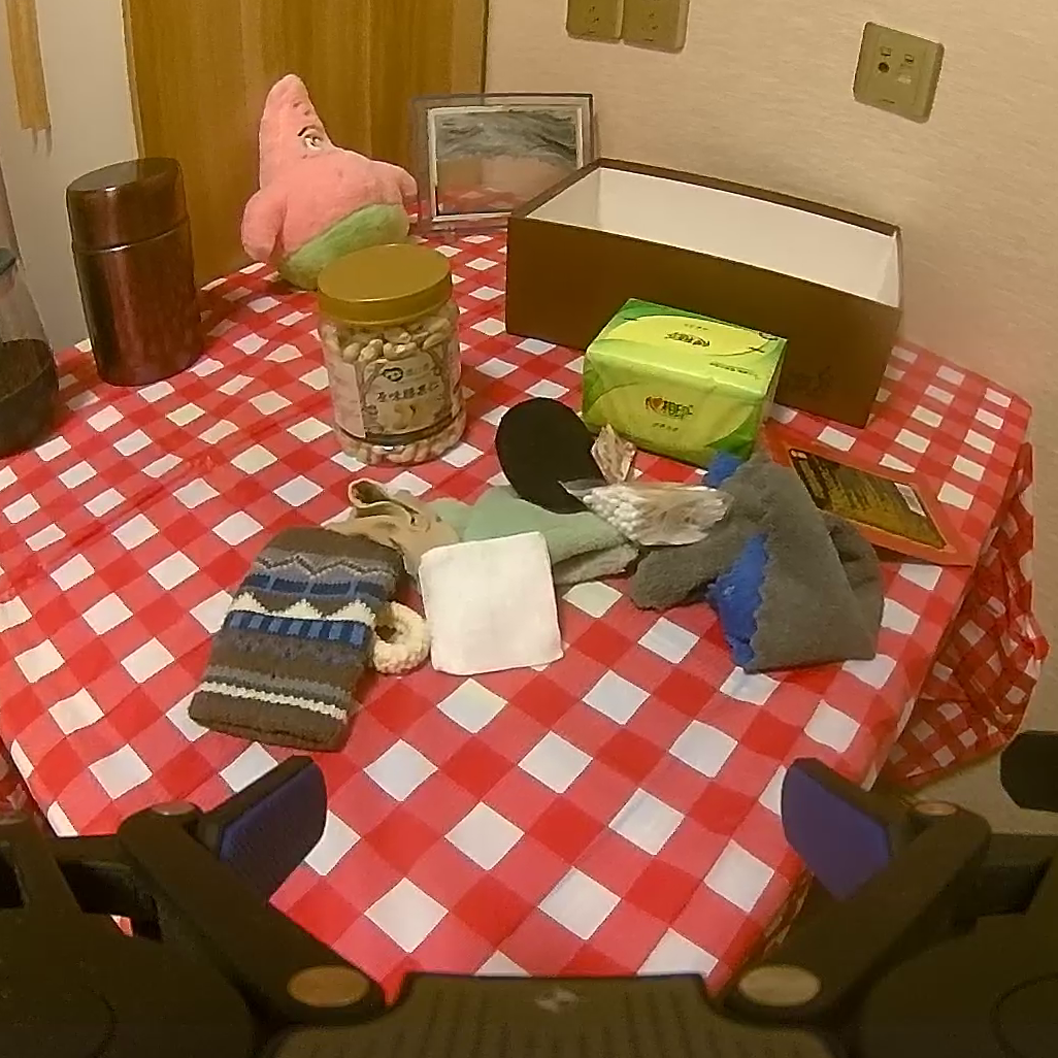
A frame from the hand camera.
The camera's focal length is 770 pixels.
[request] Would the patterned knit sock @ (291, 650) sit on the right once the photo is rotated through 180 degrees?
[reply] yes
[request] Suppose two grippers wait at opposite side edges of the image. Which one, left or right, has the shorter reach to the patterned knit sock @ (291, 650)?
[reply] left
